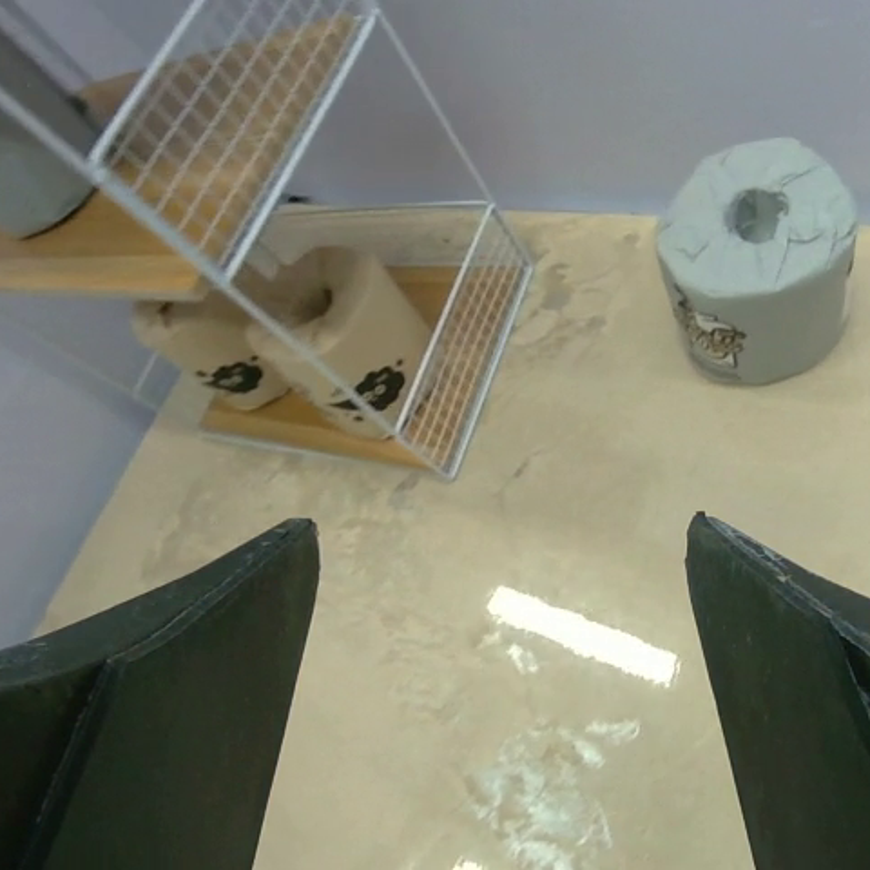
Q1. If the arm must stay on the far side of the tan roll near [365, 330] from the grey roll near [758, 231], which side of the tan roll near [365, 330] should it be on, left or right?
1. left
2. right
A1. 1.

Q2. Which way, left or right, would I slide the gripper in a photo edit to move it away from the grey roll near [758, 231]?
1. right
2. left
A2. 2.

Q3. Swiping the tan roll near [365, 330] toward the gripper: right or left, from the camera's view?
1. left
2. right
A3. 2.

